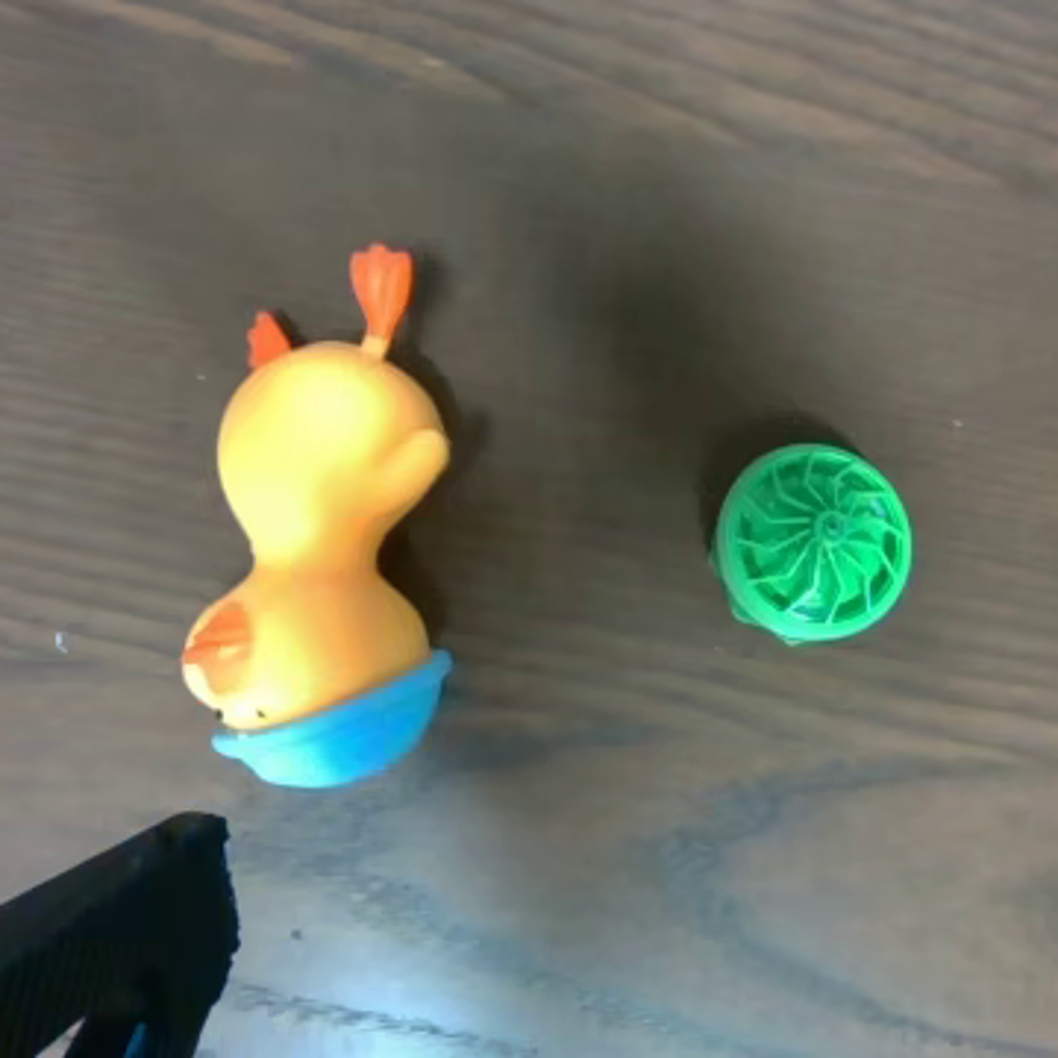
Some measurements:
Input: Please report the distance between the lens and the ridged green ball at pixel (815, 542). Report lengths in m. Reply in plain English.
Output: Looking through the camera, the ridged green ball at pixel (815, 542) is about 0.243 metres away.
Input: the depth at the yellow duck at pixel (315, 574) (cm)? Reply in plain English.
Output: The camera sees the yellow duck at pixel (315, 574) at a depth of 21.2 centimetres.
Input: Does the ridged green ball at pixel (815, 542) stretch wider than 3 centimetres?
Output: yep
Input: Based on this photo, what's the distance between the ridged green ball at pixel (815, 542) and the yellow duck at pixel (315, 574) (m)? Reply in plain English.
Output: The direct distance between the ridged green ball at pixel (815, 542) and the yellow duck at pixel (315, 574) works out to 0.120 metres.
